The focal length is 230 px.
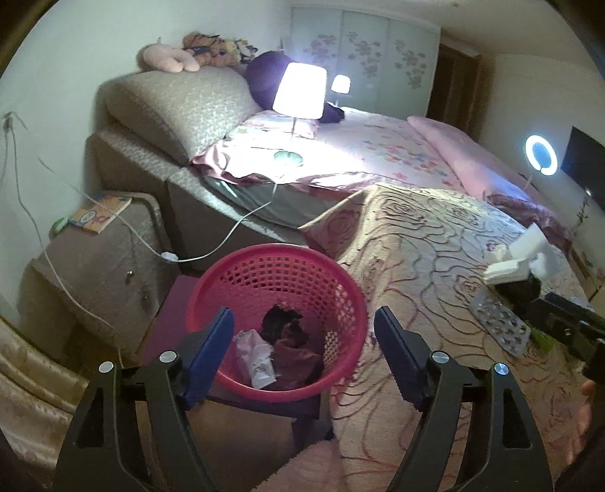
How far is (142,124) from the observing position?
60.4 centimetres

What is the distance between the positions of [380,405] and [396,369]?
0.288 feet

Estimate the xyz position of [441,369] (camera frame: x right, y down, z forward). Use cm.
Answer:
(4.8, 4.0, 6.2)

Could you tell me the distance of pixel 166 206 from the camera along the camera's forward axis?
0.71m

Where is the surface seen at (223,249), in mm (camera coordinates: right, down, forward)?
(-278, -8, 790)

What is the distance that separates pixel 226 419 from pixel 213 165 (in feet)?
2.73

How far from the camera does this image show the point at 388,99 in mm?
2781

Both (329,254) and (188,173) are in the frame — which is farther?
(188,173)

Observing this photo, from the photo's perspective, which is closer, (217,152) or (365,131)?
(217,152)

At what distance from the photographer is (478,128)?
243.4 cm

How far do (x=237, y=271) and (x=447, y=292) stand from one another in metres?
0.27

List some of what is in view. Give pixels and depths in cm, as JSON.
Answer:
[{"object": "red basket", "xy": [351, 299], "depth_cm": 27.9}]

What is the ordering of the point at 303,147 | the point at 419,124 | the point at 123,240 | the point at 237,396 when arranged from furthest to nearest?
1. the point at 419,124
2. the point at 303,147
3. the point at 123,240
4. the point at 237,396

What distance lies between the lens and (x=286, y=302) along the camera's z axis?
0.37 m

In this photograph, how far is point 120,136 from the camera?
59.6cm

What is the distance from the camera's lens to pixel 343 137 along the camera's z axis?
107.8 centimetres

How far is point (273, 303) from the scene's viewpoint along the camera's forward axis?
0.37 metres

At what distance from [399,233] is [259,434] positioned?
2.257 ft
